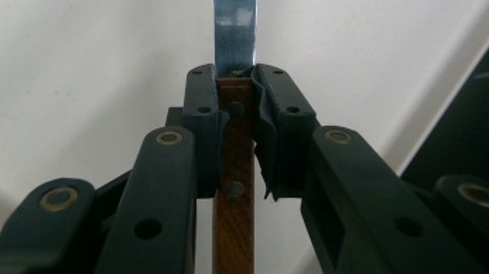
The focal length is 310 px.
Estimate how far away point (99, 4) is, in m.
0.133
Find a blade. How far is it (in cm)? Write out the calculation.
Location: (235, 16)
Opposite edges: (215, 5), (255, 5)
Span in the image = 255 - 215 = 40 px
Real span: about 1.3 cm
Depth = focal length * real span / span in the image = 310 * 1.3 / 40 = 10.1 cm
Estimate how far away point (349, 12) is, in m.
0.155
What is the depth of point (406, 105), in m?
0.163
